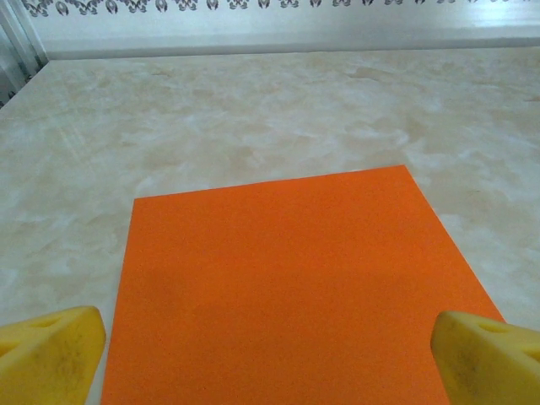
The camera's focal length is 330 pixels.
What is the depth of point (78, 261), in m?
0.198
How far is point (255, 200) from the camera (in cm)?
22.6
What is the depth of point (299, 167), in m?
0.248
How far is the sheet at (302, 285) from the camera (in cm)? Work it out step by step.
Actual size ≈ 19.7 cm
Edge pixels: (120, 285), (481, 285)
Size in pixels = 481 − 120 = 361 px
Distance = focal length × actual size ÷ size in pixels = 330 × 19.7 ÷ 361 = 18.0 cm
